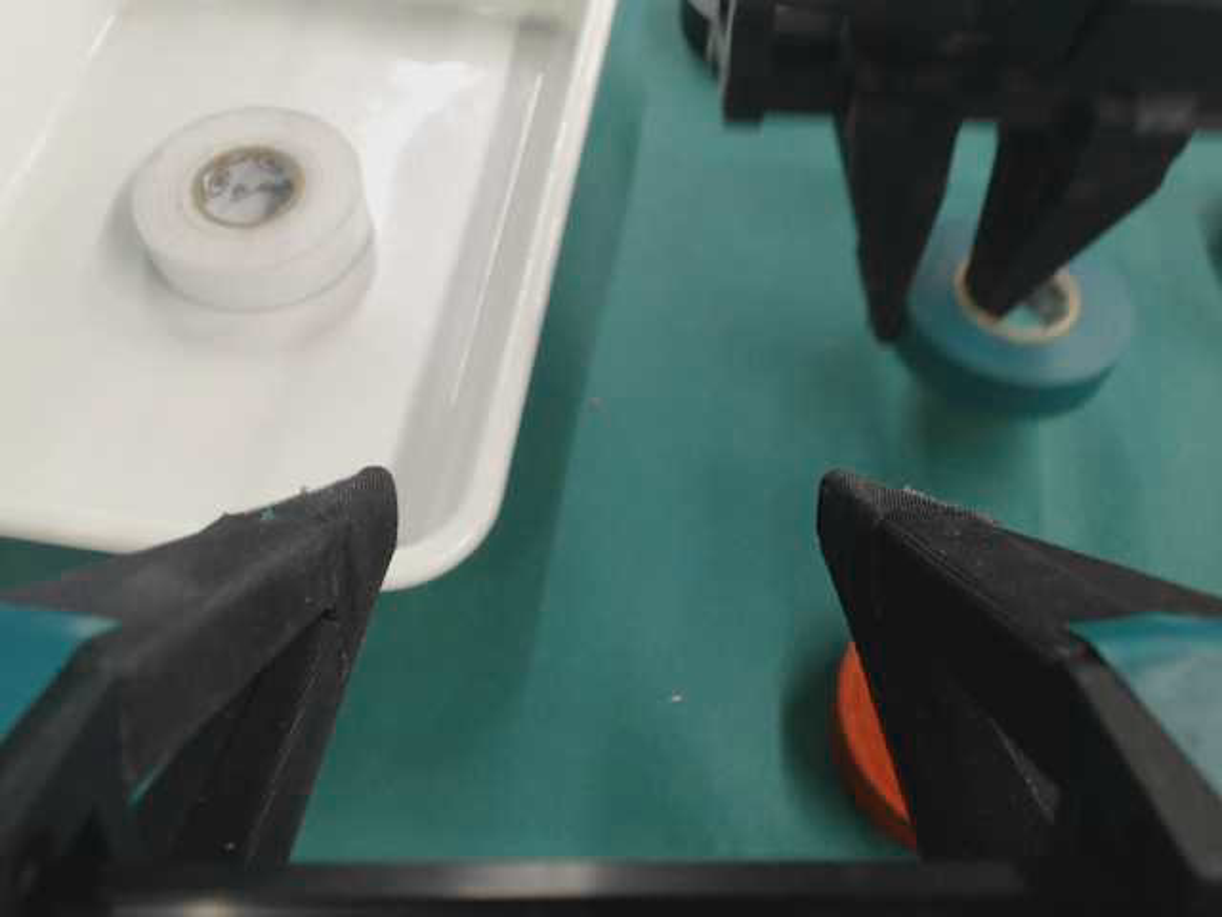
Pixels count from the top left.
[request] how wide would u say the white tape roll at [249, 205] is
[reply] ~7.4 centimetres.
